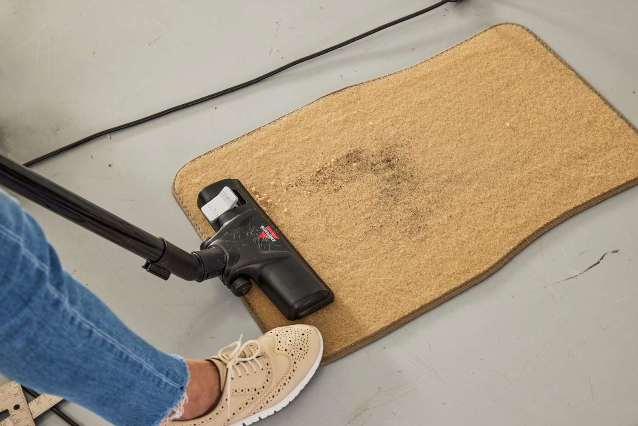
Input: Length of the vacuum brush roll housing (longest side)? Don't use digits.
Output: Twenty-five centimetres.
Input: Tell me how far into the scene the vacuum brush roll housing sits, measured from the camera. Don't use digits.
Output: One hundred twenty centimetres.
